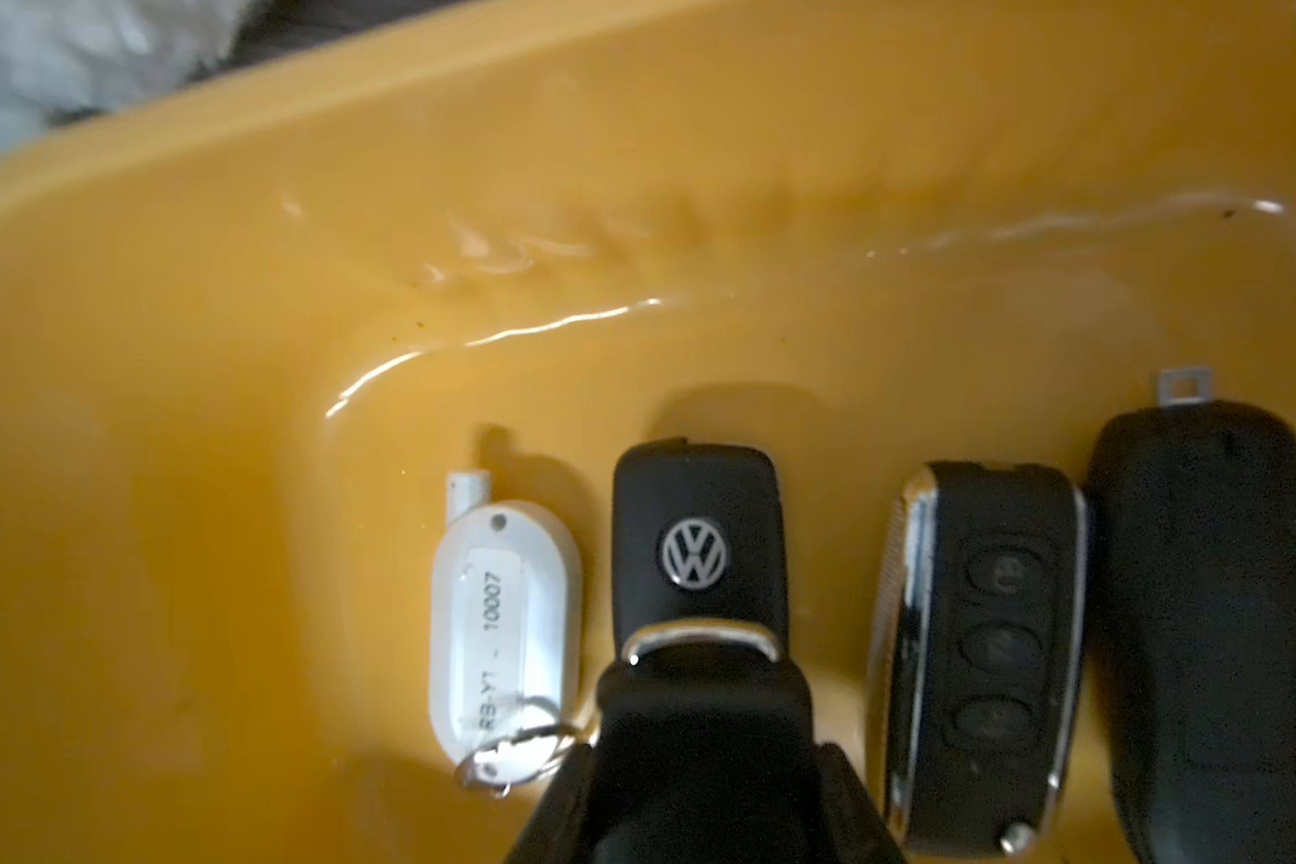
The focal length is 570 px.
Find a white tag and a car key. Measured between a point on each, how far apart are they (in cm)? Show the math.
White tag: at (503, 620), depth ≈ 11.0 cm
Car key: at (695, 540), depth ≈ 9.8 cm
Difference across the image ≈ 4.1 cm
Depth difference = 11.0 − 9.8 = 1.2 cm
Total distance = √(difference across the image² + depth difference²) = √(4.1² + 1.2²) = 4.3 cm
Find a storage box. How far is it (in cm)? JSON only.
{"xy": [725, 152], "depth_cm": 8.0}
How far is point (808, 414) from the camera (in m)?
0.113
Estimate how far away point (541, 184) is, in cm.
8.1
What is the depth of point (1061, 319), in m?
0.105
